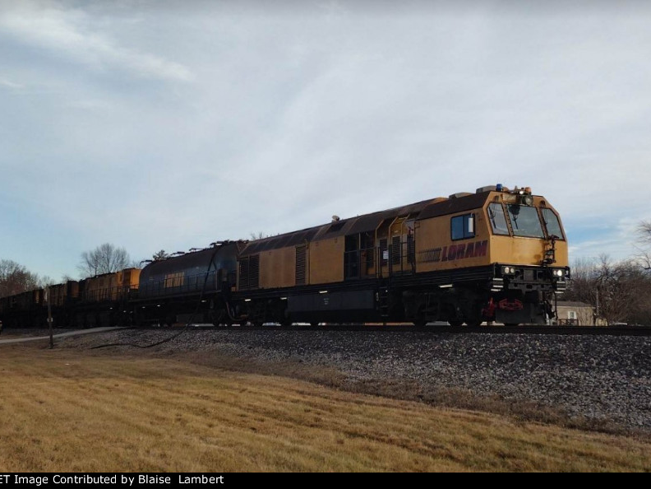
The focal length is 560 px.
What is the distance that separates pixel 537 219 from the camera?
16.5 metres

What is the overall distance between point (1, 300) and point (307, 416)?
60.8 meters

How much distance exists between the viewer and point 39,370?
55.1 feet

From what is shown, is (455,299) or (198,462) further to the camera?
(455,299)

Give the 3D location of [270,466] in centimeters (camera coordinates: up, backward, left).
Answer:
(-263, -660, 65)

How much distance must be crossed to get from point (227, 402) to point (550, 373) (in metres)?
6.23

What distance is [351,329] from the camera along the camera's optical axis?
764 inches

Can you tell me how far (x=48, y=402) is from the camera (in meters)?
10.7

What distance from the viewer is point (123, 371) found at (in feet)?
53.2

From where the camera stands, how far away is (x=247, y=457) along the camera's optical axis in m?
6.92

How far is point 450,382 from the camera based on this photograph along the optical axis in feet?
38.7

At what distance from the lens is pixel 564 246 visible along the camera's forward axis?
16.4m

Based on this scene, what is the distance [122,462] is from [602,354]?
8.87m

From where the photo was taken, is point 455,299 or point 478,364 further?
point 455,299

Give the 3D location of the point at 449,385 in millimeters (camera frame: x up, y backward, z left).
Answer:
(-2911, -11630, -2546)

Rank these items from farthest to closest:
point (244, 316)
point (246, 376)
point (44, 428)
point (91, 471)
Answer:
1. point (244, 316)
2. point (246, 376)
3. point (44, 428)
4. point (91, 471)

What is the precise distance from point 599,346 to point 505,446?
16.1 ft

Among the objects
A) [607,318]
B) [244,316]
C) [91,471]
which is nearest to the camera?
[91,471]

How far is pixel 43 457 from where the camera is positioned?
6.75 metres

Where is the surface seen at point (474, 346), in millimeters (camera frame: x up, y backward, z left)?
(-2411, -13285, -3502)

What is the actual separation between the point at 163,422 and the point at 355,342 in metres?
8.53

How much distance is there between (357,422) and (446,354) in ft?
16.6

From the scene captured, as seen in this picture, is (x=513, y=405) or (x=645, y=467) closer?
(x=645, y=467)
